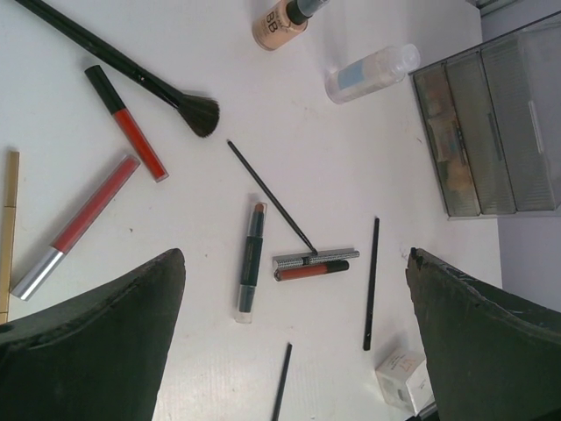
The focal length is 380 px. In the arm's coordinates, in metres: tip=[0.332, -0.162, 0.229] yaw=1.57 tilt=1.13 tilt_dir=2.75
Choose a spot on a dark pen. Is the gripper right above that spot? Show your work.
Dark pen: pixel (252, 259)
Spot straight below the gripper: (134, 256)
Offset right in the picture ≈ 0.110 m
Offset up in the picture ≈ -0.003 m
Picture right, in the arm's axes = (cos(yaw), sin(yaw)) = (cos(1.57), sin(1.57)) = (0.001, 1.000)
Picture up, in the arm's axes = (-sin(yaw), cos(yaw)) = (-1.000, 0.001)
Move = offset right · picture right + offset up · picture up = 0.110 · (0.001, 1.000) + (-0.003) · (-1.000, 0.001) = (0.003, 0.110) m
Goal = tip + move = (0.332, -0.162) + (0.003, 0.110) = (0.335, -0.052) m
Distance to move = √(0.003² + 0.110²) = 0.110 m
Lined up (within 0.02 m)? 0.110 ≥ 0.02, so no
